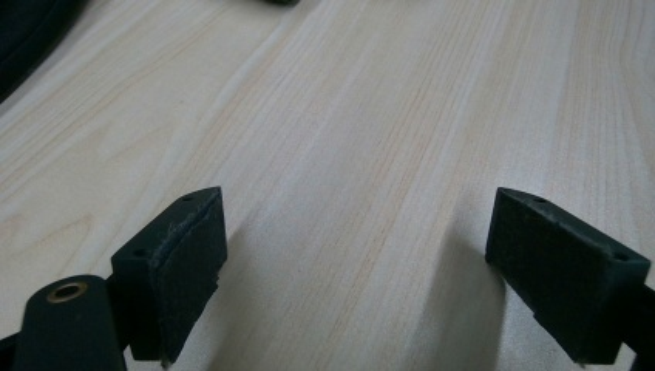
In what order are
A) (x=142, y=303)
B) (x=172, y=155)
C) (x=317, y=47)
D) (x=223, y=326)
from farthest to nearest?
1. (x=317, y=47)
2. (x=172, y=155)
3. (x=223, y=326)
4. (x=142, y=303)

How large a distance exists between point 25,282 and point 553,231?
0.14 metres

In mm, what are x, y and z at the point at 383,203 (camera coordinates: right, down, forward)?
(19, 6, 115)

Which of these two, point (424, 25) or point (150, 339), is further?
point (424, 25)

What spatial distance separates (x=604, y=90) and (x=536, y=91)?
29 mm

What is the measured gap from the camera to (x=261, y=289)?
0.332 feet

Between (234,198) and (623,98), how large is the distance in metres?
0.16

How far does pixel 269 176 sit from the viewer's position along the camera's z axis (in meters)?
0.12

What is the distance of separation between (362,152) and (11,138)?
13.1 centimetres

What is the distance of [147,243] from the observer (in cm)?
6.5

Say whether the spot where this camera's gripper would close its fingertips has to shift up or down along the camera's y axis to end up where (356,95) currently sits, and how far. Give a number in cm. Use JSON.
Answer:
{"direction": "up", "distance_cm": 4.5}

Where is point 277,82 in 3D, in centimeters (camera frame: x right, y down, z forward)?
(-2.1, -4.3, 13.9)

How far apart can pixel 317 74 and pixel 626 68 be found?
13.6cm

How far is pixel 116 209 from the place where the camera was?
0.11m

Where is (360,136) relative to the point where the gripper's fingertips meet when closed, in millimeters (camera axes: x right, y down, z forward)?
(3, -26, 14)

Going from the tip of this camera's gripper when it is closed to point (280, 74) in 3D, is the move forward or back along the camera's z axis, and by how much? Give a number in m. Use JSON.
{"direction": "forward", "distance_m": 0.028}

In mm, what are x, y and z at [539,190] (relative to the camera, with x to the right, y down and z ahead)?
(75, 2, 118)

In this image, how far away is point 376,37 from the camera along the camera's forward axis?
0.15 m

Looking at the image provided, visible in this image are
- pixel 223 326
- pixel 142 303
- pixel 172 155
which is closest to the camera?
pixel 142 303

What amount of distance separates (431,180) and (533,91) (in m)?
0.07

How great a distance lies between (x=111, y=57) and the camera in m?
0.14

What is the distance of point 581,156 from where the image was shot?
125 mm

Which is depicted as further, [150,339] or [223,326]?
[223,326]

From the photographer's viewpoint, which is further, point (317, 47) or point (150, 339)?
point (317, 47)

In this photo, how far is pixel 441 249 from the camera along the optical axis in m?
0.11

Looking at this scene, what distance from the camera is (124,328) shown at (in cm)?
6.3

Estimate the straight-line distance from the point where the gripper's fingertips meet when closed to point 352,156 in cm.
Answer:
2.1
